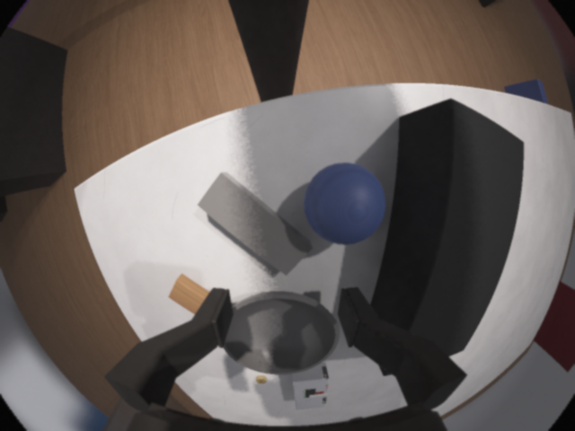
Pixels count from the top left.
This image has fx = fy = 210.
depth from camera for the box near (448, 223)
I need it in cm. Tell me briefly. Answer: Depth: 7.8 cm.
Depth estimate for the ball near (344, 203), please. I need it in cm. Tell me briefly. Answer: Somewhere near 8.6 cm.
Compare the nut near (260, 379) with the block near (254, 223): which one is closer to the camera? Answer in a sentence. Answer: The closer one is the block.
Find which of the bowl near (280, 333) and point (157, 33) lies farther from the camera. Answer in a sentence. Answer: Point (157, 33) is further away.
Give the depth of point (339, 391) relative to the camera. I need it in cm. Tell me briefly. Answer: Close to 17.6 cm.
For point (70, 310) and point (375, 166), which is farther from the camera? Answer in a sentence. Answer: That's point (70, 310).
Estimate the camera's range to point (225, 128). I need it in cm. Tell me briefly. Answer: Close to 11.6 cm.
Estimate the real-world distance between point (157, 33) and point (181, 224). I need it in cm. Answer in a sentence. Answer: It comes to 109.7 cm.
